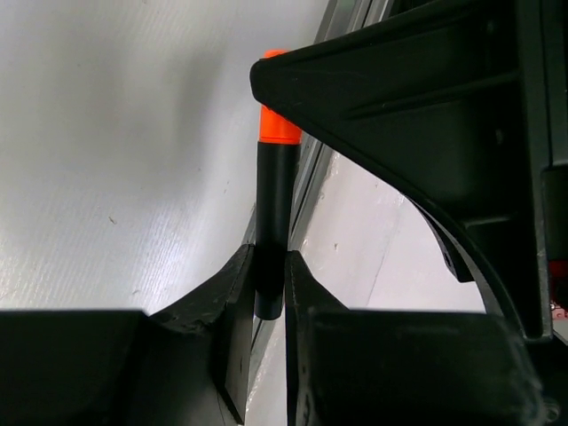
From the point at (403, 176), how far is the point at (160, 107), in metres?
0.193 metres
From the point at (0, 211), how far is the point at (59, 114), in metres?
0.066 metres
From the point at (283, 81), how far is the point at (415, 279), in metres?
0.452 metres
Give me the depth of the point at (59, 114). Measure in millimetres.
209 millimetres
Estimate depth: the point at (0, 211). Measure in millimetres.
202 millimetres
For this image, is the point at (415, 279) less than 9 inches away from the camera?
no
